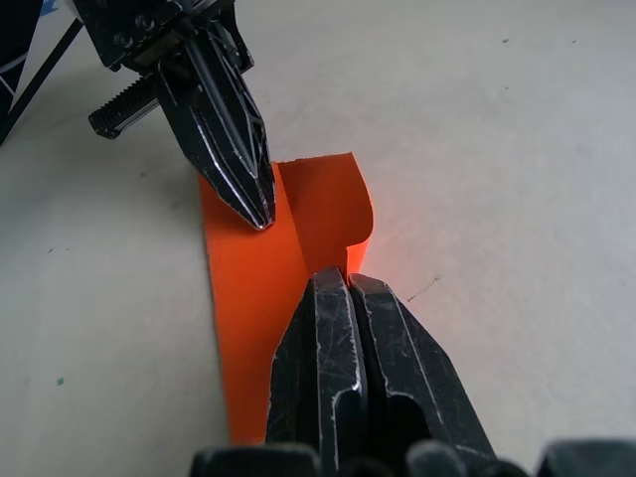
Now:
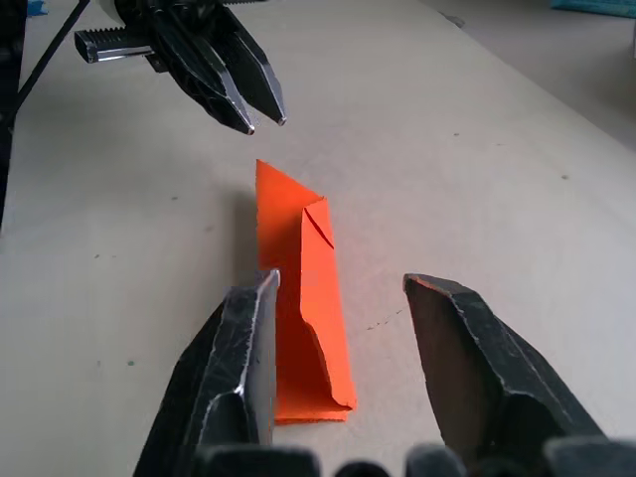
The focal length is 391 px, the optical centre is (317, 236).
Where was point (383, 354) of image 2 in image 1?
hidden
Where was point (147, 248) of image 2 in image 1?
[105, 237]
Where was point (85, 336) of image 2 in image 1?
[22, 348]
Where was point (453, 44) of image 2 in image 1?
out of view
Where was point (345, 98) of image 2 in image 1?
[351, 29]
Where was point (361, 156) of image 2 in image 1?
[367, 94]
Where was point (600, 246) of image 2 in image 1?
out of view
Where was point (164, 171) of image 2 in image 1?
[135, 146]
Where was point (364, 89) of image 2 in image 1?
[376, 15]
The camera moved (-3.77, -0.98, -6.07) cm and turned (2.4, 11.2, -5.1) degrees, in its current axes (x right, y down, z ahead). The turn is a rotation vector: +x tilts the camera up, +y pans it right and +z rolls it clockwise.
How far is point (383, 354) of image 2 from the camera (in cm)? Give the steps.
Match in image 1: hidden, so can't triangulate
Depth ≈ 18.0 cm
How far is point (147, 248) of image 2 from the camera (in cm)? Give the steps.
Match in image 1: (105, 237)
Lens distortion: small
Corrected for the turn = (105, 237) rotated by (-2.4, -11.2, 5.1) degrees = (-7, 229)
Shift in x = -7 - 147 = -154 px
Pixels from centre = -7 - 317 = -324 px
Depth = (focal length * move right - pixels from centre * move ahead) / shift = (391 * (-3.77) - (-324) * (-6.07)) / (-154) = (-1474.07 - 1966.68) / (-154) = -3440.75 / (-154) = 22.3 cm
